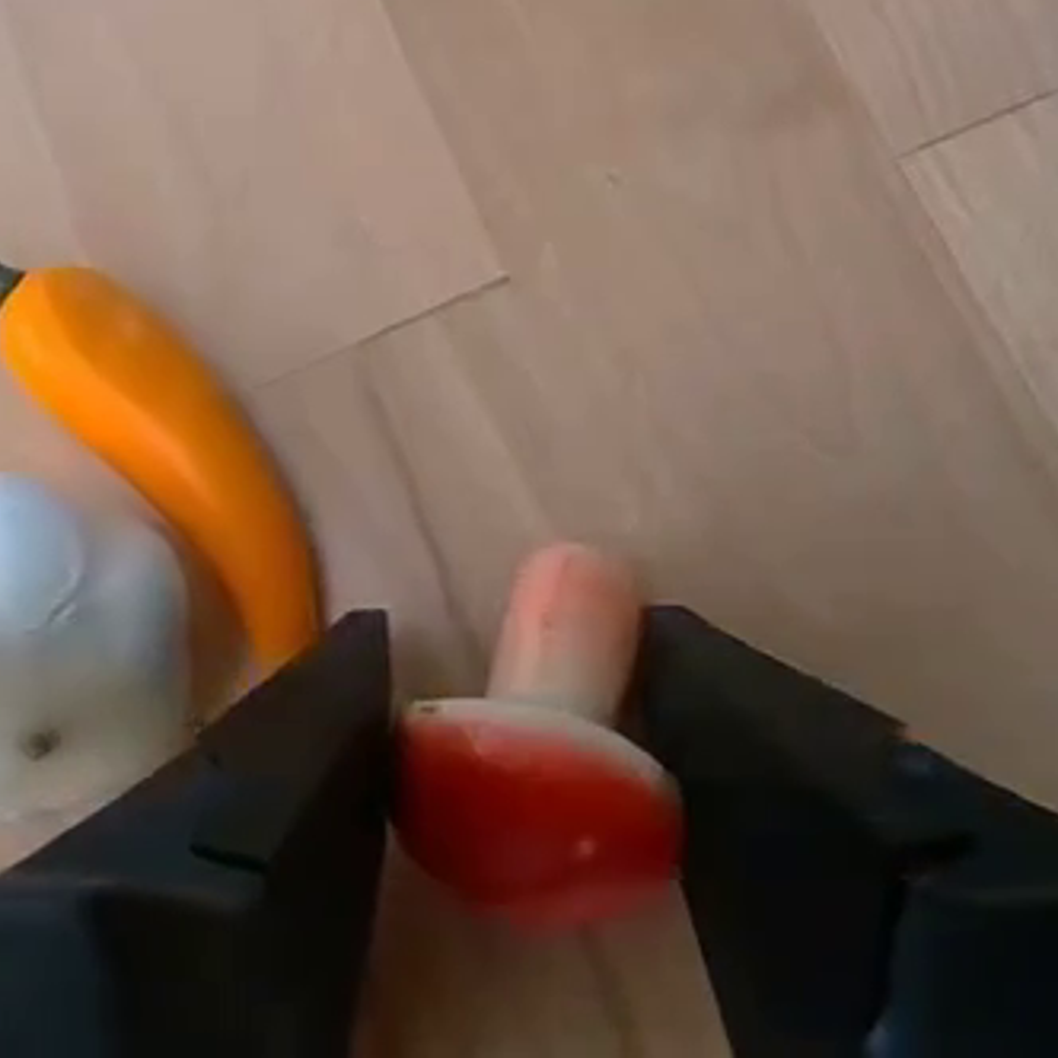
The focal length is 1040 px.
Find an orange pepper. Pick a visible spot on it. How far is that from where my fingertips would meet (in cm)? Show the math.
Where the fingertips would meet: at (512, 675), depth ≈ 11.0 cm
Orange pepper: at (106, 368), depth ≈ 11.1 cm
Ahead = object depth - fingertip depth = 11.1 - 11.0 = 0.1 cm
Right of the fingertips ≈ -4.3 cm
Down from the fingertips ≈ -3.3 cm
Straight-line distance = √(ahead² + right² + down²) = √(0.1² + (-4.3)² + (-3.3)²) = 5.4 cm
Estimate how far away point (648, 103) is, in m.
0.12
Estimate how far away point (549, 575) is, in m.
0.10
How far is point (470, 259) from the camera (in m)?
0.12
